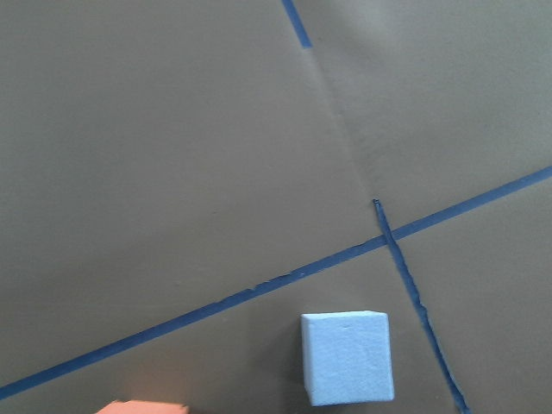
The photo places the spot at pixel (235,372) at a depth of 34.6 cm.
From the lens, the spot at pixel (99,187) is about 37.2 cm away.
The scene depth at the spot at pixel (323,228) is 37.1 cm.
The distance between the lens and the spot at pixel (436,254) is 36.9 cm.
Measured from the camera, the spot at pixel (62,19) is 40.0 cm away.
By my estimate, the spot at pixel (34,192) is 36.9 cm from the camera.
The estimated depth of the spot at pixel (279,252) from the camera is 36.6 cm.
